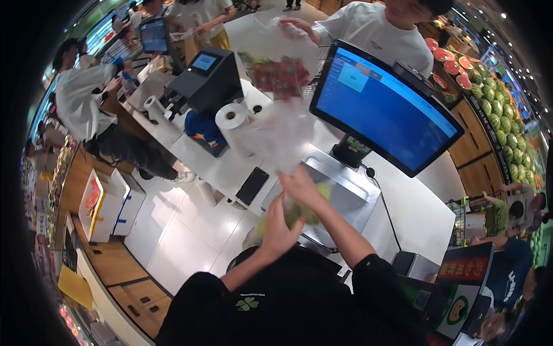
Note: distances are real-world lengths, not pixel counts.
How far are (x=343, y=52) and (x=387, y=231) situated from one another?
734 millimetres

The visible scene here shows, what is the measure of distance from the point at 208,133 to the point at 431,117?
2.590ft

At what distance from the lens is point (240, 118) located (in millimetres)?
559

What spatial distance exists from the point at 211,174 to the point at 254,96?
1.330ft

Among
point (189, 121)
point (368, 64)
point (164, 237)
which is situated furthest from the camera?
point (164, 237)

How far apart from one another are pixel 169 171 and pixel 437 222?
1.91 meters

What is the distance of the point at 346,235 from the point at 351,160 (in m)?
0.43

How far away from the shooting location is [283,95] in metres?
0.55

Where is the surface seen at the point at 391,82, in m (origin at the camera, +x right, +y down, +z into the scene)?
(0.212, -0.201, 0.290)

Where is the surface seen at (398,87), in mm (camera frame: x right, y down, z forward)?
(227, -190, 286)

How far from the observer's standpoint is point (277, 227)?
381mm

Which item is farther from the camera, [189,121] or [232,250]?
[232,250]

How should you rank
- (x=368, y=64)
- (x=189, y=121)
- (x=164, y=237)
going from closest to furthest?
(x=368, y=64) → (x=189, y=121) → (x=164, y=237)

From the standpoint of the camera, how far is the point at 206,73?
464 millimetres

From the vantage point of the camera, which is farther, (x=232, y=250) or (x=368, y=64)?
(x=232, y=250)

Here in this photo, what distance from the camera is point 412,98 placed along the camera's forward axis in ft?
0.92

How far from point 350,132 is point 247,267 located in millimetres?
420

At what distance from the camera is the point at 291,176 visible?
0.37 m

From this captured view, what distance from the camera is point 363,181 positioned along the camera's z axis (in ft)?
2.06

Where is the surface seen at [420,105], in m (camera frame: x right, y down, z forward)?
(0.278, -0.154, 0.280)

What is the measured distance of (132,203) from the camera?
1.00m

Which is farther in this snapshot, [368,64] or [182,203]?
[182,203]

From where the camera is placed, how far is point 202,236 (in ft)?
4.19
